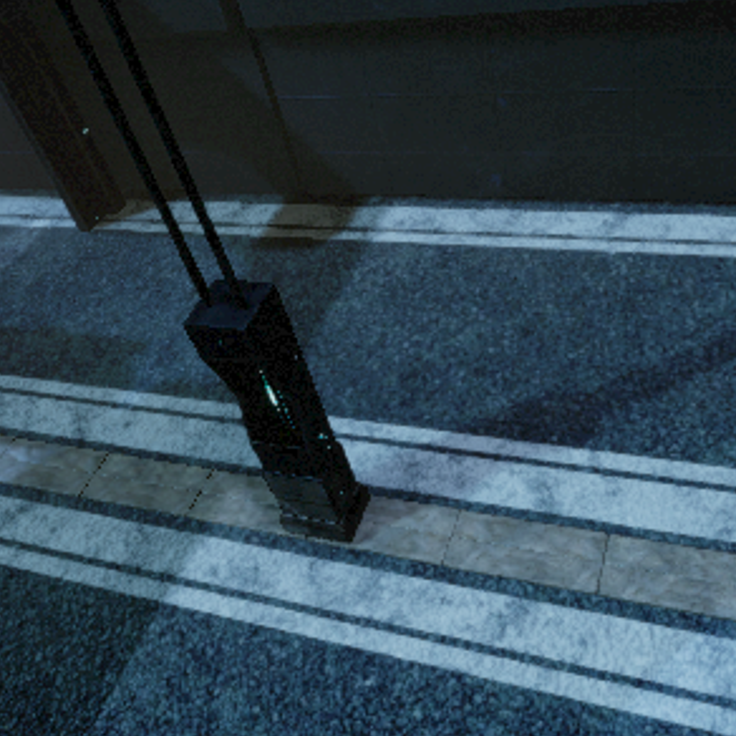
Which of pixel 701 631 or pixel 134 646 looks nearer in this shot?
pixel 701 631

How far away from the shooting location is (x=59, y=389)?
9297 millimetres

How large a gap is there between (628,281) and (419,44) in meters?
3.41

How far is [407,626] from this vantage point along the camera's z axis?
6.17m

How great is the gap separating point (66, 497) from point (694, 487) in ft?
19.3

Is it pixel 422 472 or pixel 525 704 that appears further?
pixel 422 472

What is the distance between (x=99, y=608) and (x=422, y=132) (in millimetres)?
6275

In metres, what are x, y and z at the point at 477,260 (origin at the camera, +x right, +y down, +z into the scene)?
(1.28, -1.20, 9.23)

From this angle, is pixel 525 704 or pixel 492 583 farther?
pixel 492 583

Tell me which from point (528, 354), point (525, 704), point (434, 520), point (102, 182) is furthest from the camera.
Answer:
point (102, 182)

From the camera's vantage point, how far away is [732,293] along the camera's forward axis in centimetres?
792

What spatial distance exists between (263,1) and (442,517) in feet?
19.4

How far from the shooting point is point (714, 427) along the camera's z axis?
682cm

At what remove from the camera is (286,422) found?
630 cm

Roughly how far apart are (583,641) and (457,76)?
6153 mm

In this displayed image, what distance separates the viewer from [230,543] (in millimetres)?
7206

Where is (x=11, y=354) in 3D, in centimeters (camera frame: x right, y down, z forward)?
(-426, -14, 1000)

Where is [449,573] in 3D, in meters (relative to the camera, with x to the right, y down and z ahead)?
(0.68, 1.68, 6.45)

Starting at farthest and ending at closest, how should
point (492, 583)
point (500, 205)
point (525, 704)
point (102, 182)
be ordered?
point (102, 182) → point (500, 205) → point (492, 583) → point (525, 704)

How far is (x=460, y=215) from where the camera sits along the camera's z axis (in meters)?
9.94

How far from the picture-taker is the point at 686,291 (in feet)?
26.6

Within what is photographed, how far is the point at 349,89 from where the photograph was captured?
962cm

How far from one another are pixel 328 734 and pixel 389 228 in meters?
6.21
